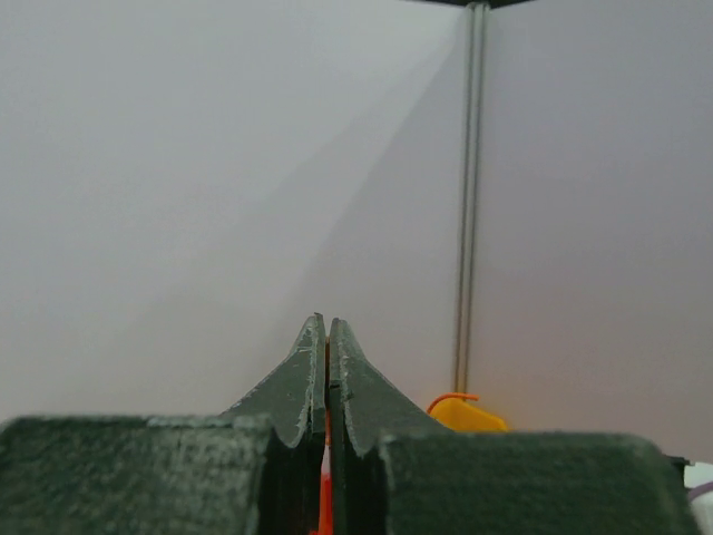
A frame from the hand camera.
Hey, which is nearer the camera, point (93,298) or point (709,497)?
Point (709,497).
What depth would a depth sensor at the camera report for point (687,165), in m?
Roughly 0.753 m.
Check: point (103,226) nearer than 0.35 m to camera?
No.
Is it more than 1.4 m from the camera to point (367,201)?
No.
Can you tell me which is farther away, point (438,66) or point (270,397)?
Point (438,66).
